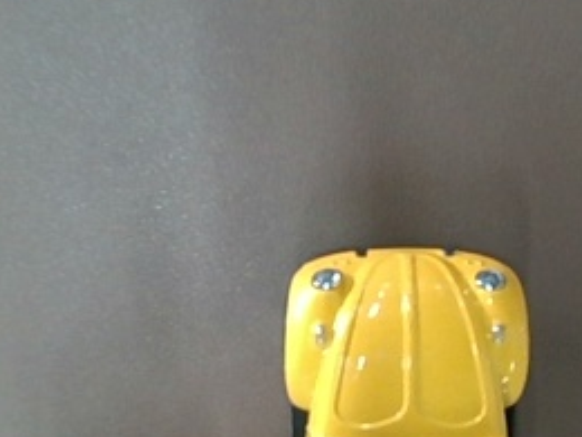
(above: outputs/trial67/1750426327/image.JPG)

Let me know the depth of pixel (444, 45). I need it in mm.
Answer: 174 millimetres, roughly.
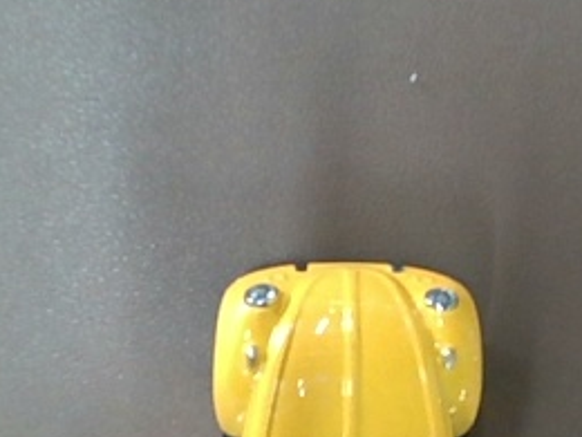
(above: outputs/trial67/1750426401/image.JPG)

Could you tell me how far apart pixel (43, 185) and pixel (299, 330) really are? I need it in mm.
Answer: Estimated: 54 millimetres.
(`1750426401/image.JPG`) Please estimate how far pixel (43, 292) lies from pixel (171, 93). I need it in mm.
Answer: I'd say 42 millimetres.
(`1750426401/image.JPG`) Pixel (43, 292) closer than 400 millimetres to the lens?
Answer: yes
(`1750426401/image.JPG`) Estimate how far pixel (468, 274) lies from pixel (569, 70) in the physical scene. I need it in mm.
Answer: 42 millimetres or so.
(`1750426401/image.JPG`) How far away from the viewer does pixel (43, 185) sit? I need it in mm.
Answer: Depth: 160 millimetres.
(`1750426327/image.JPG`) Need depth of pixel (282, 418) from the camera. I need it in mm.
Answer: Looks like 181 millimetres.
